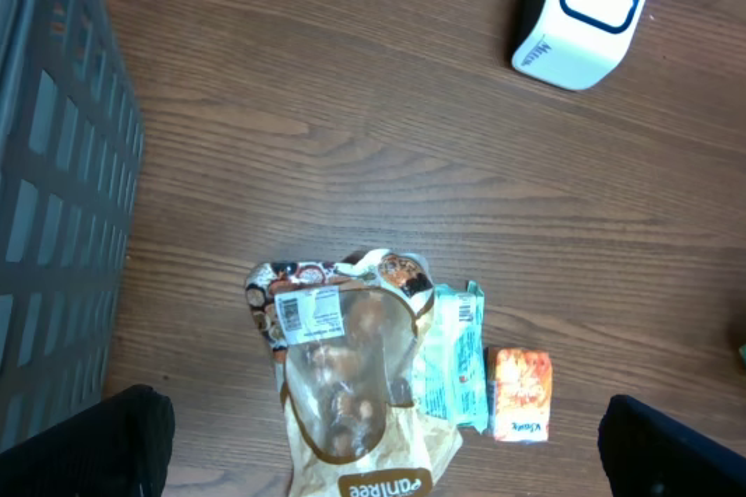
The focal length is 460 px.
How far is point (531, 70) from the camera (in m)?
0.43
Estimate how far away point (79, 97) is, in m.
0.18
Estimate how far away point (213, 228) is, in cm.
35.7
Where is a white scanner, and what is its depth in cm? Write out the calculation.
Pixel: (574, 37)
Endpoints: (519, 45), (629, 45)
Size in the image = 629 - 519 = 110 px
Real size ≈ 9.3 cm
Depth = focal length × real size / size in the image = 460 × 9.3 / 110 = 38.9 cm
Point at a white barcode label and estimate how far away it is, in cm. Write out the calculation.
Pixel: (307, 308)
Endpoints: (279, 320), (340, 311)
Size in the image = √((340 - 279)² + (320 - 311)²) = 62 px
Real size ≈ 4.7 cm
Depth = focal length × real size / size in the image = 460 × 4.7 / 62 = 34.9 cm
